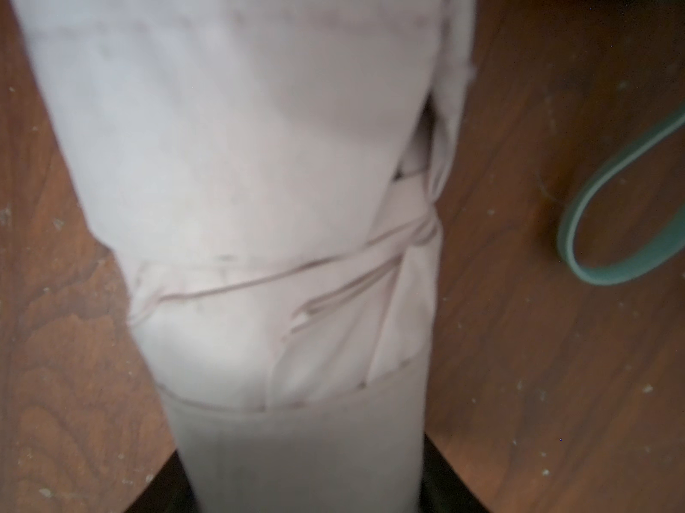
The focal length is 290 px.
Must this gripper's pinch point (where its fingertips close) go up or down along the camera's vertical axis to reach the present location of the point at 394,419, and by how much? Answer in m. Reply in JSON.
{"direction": "up", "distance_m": 0.020}

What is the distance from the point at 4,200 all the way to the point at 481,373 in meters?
0.158

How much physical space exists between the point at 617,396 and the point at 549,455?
0.094 ft

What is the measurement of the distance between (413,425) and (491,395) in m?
0.054

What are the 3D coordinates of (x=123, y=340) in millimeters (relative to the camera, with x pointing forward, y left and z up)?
(91, 75, -27)

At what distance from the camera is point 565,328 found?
96 millimetres

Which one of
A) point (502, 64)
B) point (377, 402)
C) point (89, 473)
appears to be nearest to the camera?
point (377, 402)

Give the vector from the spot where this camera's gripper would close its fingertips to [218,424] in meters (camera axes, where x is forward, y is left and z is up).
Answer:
(-0.044, 0.013, 0.021)

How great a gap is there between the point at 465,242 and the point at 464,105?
0.034 m

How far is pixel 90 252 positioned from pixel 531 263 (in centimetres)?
13.4

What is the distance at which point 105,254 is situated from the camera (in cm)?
8.3

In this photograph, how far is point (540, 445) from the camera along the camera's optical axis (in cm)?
10.8

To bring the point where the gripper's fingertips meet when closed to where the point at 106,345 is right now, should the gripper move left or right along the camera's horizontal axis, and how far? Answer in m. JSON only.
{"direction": "left", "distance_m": 0.071}

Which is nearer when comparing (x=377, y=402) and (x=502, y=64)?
(x=377, y=402)

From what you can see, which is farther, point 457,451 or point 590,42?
point 457,451

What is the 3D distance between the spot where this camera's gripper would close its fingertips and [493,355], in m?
0.061

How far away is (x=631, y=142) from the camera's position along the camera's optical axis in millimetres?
83

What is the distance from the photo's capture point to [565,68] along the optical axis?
7.7 centimetres

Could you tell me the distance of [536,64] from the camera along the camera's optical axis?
0.076 m

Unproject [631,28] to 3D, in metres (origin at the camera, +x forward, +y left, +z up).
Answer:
(0.076, -0.068, 0.051)

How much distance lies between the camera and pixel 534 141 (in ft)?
0.266

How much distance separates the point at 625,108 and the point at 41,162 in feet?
0.523

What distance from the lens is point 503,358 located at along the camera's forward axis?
9.8cm

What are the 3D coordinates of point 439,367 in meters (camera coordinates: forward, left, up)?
(0.098, -0.031, -0.034)

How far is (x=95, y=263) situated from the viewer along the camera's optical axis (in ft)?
0.273

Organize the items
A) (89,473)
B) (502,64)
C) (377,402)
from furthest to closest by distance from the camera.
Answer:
(89,473)
(502,64)
(377,402)

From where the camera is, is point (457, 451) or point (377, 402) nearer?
point (377, 402)
